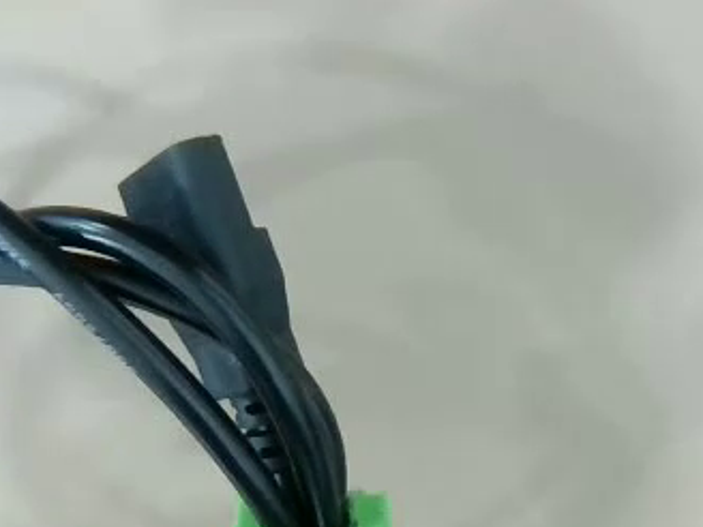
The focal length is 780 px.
1. Depth estimate for the point at x=301, y=39, please. Roughly is fine.
181 millimeters, roughly.
2. Checking: how far is the point at x=511, y=35 from my camera right now? Roughly is fine.
177 millimeters or so.
3. Could you estimate how far the point at x=528, y=228 is from the camera? Roughly is fine.
Its depth is about 188 millimeters.
4. Estimate how far from the lens the point at x=20, y=99 is. Roughly is fine.
189 millimeters from the camera.
